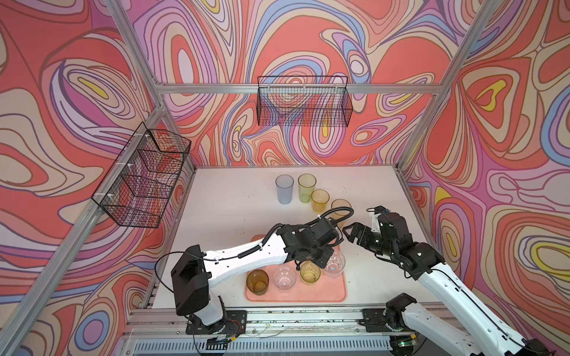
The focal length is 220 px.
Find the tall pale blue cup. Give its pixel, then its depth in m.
(284, 182), 1.043 m
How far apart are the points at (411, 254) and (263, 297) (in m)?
0.539
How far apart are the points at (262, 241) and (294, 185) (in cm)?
53.3
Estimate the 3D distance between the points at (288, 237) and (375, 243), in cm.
29.1
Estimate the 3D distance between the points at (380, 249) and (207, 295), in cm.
47.6
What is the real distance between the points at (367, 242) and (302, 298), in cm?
33.2
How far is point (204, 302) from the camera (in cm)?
45.5
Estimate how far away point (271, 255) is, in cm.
48.7
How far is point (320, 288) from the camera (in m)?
0.826
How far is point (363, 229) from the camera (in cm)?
68.2
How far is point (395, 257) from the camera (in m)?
0.564
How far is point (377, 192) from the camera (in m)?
1.116
